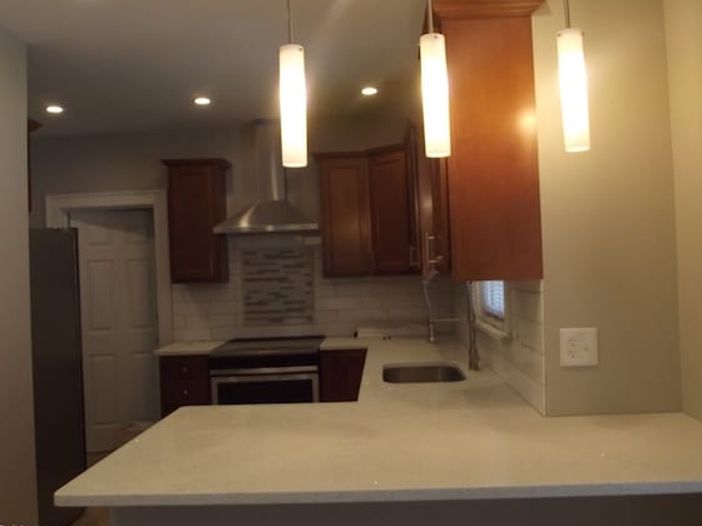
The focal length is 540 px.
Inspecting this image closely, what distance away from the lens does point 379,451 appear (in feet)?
4.88

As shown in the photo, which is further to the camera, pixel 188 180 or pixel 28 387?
pixel 188 180

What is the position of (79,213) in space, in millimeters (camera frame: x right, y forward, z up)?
(-2340, 4705, 430)

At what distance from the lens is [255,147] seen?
4.41 metres

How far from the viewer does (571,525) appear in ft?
4.67

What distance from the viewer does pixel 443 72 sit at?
4.05 feet

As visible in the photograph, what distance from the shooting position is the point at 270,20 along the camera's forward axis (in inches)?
103

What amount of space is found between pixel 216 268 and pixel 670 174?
335 cm

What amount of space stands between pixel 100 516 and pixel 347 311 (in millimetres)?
2181

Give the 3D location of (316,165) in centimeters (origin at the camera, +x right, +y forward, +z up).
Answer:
(-28, 442, 80)

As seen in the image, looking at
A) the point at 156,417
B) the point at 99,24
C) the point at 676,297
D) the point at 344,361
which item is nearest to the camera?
the point at 676,297

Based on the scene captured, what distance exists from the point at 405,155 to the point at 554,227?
2248mm

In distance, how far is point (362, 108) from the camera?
421cm

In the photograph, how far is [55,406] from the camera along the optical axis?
3.11 meters

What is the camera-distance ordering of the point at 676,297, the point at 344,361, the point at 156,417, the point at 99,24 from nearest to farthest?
the point at 676,297, the point at 99,24, the point at 344,361, the point at 156,417

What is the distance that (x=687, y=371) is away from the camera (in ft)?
5.46

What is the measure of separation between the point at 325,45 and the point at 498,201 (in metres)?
1.67

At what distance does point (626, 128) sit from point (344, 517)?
4.81ft

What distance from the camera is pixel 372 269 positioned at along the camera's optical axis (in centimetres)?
423

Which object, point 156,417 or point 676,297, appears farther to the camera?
point 156,417

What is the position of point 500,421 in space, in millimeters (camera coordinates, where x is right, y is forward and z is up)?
(484, 1728, -511)

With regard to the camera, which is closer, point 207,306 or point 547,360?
point 547,360

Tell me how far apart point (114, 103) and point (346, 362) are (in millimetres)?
2469
